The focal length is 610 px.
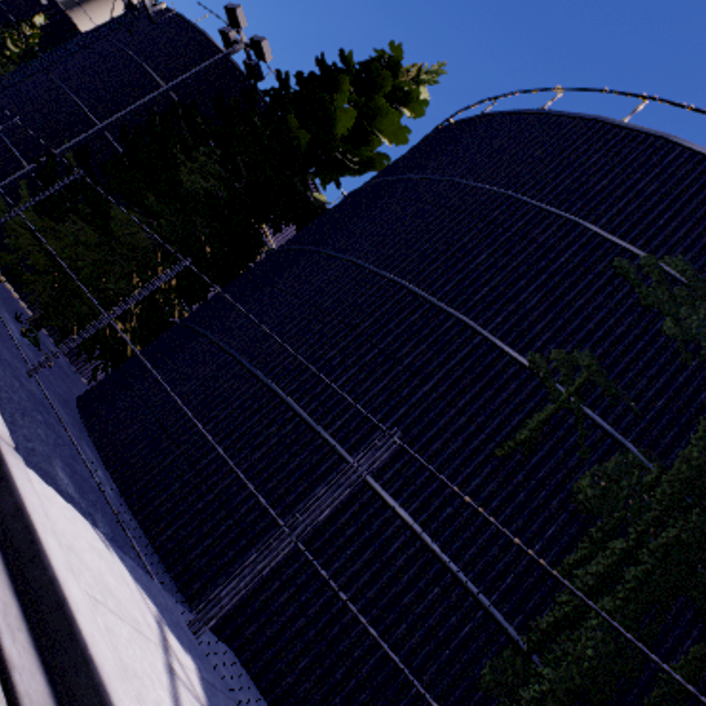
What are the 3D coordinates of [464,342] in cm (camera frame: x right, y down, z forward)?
(181, -26, 1046)

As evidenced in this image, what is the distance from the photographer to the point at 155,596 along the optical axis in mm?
6034

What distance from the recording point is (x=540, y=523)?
9.15m

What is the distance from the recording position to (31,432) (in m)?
6.89

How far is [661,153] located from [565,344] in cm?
508

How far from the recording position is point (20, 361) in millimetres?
9562

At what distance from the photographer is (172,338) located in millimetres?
13490

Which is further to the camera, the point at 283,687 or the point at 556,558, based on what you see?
the point at 556,558

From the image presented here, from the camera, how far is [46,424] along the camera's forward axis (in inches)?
315

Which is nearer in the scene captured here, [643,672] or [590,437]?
[643,672]

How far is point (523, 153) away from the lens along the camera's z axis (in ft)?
43.5

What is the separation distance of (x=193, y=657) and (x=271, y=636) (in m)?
2.86

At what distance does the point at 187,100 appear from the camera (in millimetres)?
22761

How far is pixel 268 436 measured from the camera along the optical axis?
1003 centimetres

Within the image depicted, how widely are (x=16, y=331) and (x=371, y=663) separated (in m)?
9.14

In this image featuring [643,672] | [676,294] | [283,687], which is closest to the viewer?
[283,687]

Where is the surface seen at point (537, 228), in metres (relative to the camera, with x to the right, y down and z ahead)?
(3.44, -2.43, 11.67)

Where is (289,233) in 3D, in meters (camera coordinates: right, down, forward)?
(-2.79, -5.23, 25.66)

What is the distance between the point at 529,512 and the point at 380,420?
2392mm

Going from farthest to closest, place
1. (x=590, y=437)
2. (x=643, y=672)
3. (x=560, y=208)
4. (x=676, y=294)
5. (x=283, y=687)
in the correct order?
(x=560, y=208)
(x=676, y=294)
(x=590, y=437)
(x=643, y=672)
(x=283, y=687)

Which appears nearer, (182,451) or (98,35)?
(182,451)

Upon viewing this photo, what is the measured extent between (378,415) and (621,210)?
6.09m

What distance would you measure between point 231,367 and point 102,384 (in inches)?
165
